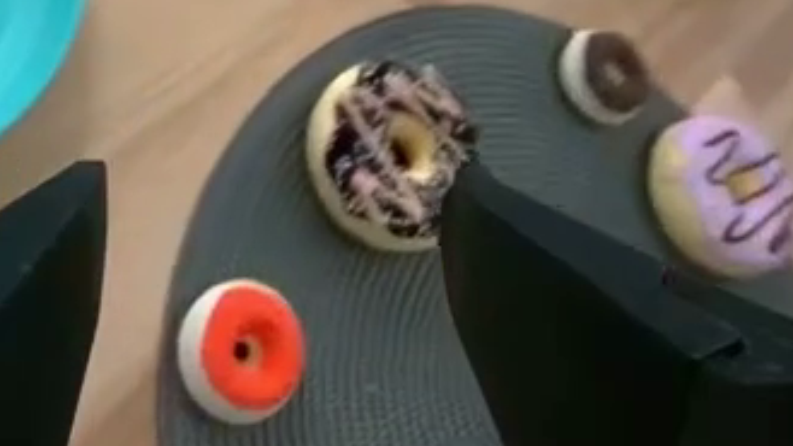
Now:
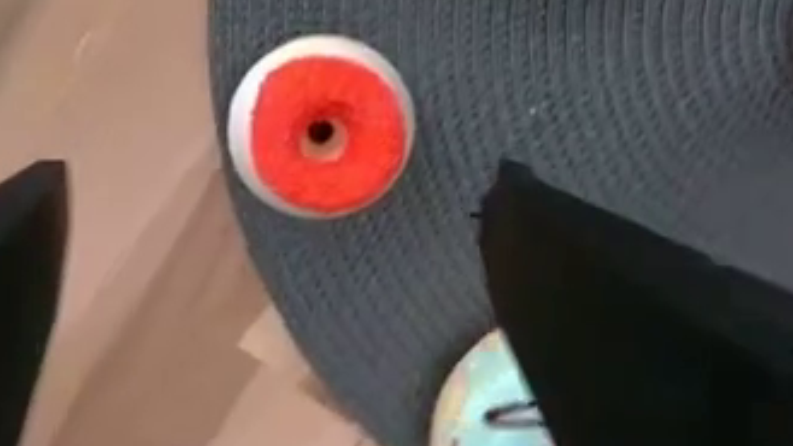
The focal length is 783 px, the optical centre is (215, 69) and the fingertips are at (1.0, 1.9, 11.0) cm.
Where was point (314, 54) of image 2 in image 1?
[257, 289]
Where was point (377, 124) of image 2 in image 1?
[288, 348]
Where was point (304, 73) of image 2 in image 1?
[250, 298]
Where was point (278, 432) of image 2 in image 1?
out of view
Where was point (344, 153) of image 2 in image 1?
[258, 368]
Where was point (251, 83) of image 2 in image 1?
[212, 296]
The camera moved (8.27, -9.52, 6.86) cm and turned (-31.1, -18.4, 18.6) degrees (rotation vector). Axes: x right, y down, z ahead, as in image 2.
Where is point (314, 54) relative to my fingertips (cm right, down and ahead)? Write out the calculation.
Same point in image 1: (257, 289)
Lens distortion: small
Corrected for the turn = (257, 289) rotated by (31.1, 18.4, -18.6) degrees = (528, -216)
Disparity in y = -216 - 54 = -270 px
Pixels from centre = -216 - 69 = -285 px
Depth = (focal length · move down - pixels from centre · move ahead) / disparity = (783 · (-9.52) - (-285) · 6.86) / (-270) = (-7454.16 - (-1955.1)) / (-270) = -5499.06 / (-270) = 20.4 cm
Right of the camera = (x - centre x) · depth / focal length = (314 - 215) · 20.4 / 783 = 2.6 cm
Down from the camera = (y - centre y) · depth / focal length = (54 - 69) · 20.4 / 783 = -0.4 cm
From the fingertips = (right, down, depth) - fingertips = (2.6, -0.4, 20.4) - (1.0, 1.9, 11.0) = (1.6, -2.3, 9.4) cm
Between the fingers? no
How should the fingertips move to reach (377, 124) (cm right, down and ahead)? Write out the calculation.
Same point in image 1: (288, 348)
Lens distortion: small
Corrected for the turn = (288, 348) rotated by (31.1, 18.4, -18.6) degrees = (576, -166)
Disparity in y = -166 - 124 = -290 px
Pixels from centre = -166 - 69 = -235 px
Depth = (focal length · move down - pixels from centre · move ahead) / disparity = (783 · (-9.52) - (-235) · 6.86) / (-290) = (-7454.16 - (-1612.1)) / (-290) = -5842.06 / (-290) = 20.1 cm
Right of the camera = (x - centre x) · depth / focal length = (377 - 215) · 20.1 / 783 = 4.2 cm
Down from the camera = (y - centre y) · depth / focal length = (124 - 69) · 20.1 / 783 = 1.4 cm
From the fingertips = (right, down, depth) - fingertips = (4.2, 1.4, 20.1) - (1.0, 1.9, 11.0) = (3.2, -0.5, 9.1) cm
Between the fingers? no
